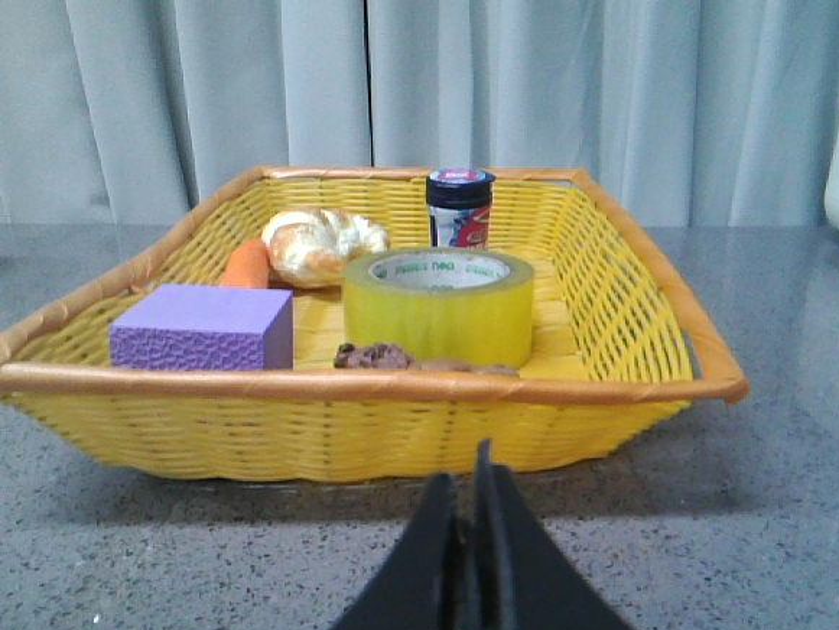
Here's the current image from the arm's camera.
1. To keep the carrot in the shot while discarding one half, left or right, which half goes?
right
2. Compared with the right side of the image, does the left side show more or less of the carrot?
more
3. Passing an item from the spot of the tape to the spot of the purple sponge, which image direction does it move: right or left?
left
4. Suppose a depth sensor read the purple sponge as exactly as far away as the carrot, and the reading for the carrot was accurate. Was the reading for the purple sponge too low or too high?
too high
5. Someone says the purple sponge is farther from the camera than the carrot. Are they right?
no
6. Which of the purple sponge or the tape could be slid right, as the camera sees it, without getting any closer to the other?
the tape
